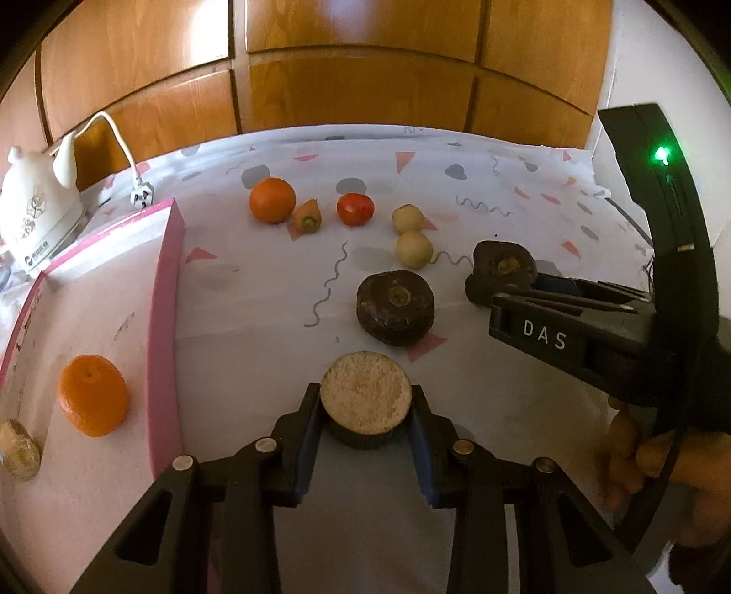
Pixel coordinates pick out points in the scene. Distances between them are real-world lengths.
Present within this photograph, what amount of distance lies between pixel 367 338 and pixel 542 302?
87mm

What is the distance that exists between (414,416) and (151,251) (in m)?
0.232

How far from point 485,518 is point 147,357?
12.9cm

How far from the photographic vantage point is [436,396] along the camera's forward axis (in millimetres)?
126

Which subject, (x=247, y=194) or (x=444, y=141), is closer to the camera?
(x=247, y=194)

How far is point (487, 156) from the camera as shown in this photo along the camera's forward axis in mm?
297

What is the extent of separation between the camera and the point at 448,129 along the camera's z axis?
40.1 cm

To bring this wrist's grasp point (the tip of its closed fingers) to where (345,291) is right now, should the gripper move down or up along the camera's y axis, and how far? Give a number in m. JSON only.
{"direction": "up", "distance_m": 0.051}

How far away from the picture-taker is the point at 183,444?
0.323 feet

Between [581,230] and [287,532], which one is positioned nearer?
[287,532]

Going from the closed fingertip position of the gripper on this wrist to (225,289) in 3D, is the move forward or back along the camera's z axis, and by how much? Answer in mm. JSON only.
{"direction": "forward", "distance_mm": 32}

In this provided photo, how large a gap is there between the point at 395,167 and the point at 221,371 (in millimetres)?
270

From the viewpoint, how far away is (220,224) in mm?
210

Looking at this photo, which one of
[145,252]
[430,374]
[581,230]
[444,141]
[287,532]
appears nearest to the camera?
[287,532]

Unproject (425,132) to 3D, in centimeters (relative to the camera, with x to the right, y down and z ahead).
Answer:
(10.2, -30.4, 37.9)

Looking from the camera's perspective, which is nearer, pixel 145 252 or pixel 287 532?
pixel 287 532

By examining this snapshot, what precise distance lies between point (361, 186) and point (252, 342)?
0.655 ft

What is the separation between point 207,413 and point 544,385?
17.5 centimetres

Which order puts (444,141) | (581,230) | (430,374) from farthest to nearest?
(444,141) → (581,230) → (430,374)

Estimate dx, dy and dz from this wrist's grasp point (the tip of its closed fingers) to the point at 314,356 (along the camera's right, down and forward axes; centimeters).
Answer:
(-2.4, -1.6, 0.6)

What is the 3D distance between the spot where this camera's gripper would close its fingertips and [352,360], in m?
0.026

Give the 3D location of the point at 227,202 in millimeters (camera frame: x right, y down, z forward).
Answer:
(-130, -111, 229)

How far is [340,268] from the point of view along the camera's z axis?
0.182 m

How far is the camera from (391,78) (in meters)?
0.316

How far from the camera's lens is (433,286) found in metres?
0.177

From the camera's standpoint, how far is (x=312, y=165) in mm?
259

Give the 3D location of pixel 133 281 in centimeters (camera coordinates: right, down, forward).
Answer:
(-17.5, -2.8, 15.9)
